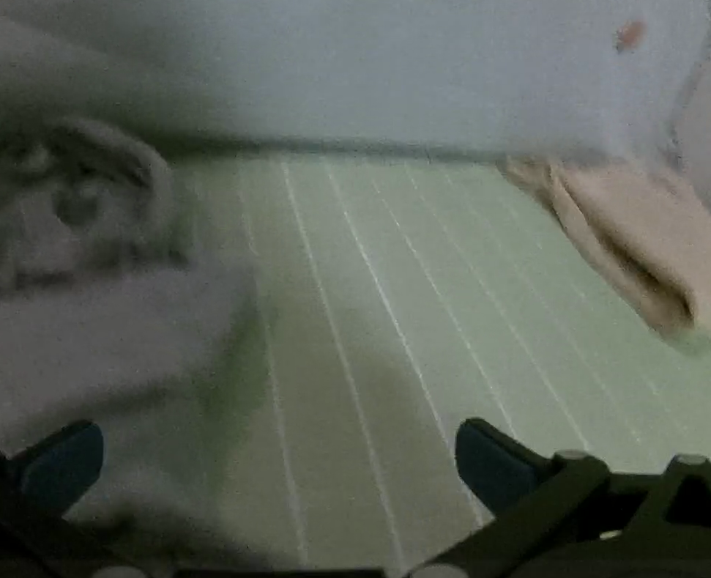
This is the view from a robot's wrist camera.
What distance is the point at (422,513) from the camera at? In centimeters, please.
22.3 centimeters from the camera.
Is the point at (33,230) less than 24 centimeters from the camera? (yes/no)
no
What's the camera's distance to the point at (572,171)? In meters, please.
It's about 0.492 meters away.
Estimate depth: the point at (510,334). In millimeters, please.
Approximately 336 millimeters.
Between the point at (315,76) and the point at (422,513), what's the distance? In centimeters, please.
Approximately 34.4 centimeters.
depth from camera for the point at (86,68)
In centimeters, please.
It's about 37.0 centimeters away.
